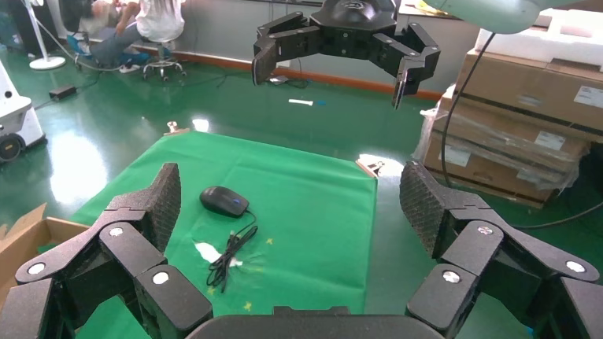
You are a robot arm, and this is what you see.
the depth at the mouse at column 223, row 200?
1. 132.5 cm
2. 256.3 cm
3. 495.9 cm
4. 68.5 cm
4.
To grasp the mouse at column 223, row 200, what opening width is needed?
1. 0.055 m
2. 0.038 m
1.
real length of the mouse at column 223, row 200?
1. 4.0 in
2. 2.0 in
1.
